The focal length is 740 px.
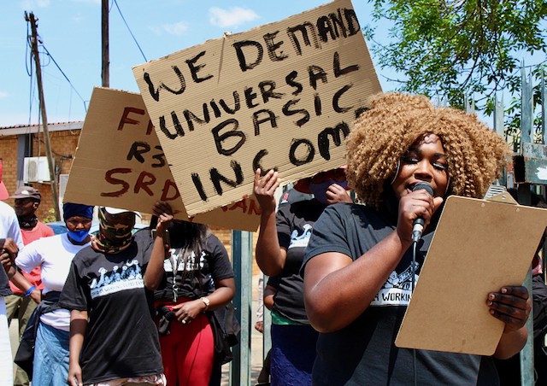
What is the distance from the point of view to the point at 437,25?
10.4 m

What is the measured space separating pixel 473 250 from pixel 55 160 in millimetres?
27968

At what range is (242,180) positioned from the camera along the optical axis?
362 centimetres

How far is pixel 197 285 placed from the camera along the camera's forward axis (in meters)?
5.27

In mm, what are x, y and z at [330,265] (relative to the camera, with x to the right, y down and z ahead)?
(182, 231, 2350)

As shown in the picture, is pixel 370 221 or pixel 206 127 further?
pixel 206 127

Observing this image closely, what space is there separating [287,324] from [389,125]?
2.01 metres

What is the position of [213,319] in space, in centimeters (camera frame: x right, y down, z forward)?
(-43, 91, 528)

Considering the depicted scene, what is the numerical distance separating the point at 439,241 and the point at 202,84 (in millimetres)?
1906

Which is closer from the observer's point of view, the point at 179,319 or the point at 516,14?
the point at 179,319

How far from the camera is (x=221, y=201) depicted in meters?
3.61

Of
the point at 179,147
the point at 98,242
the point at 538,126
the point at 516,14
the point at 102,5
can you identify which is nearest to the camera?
the point at 179,147

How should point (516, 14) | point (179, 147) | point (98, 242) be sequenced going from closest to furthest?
point (179, 147) → point (98, 242) → point (516, 14)

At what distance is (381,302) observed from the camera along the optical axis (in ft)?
7.63

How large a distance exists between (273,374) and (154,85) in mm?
1827

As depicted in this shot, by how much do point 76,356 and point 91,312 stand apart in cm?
29

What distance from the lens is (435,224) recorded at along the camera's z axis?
2.50 meters

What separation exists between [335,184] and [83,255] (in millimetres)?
1839

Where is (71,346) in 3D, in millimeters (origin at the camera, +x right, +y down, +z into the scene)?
(-1315, 998, 4785)

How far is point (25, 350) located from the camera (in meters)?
5.69

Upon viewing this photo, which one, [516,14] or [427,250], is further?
[516,14]

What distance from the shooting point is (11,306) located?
334 inches

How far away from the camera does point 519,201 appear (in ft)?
11.7
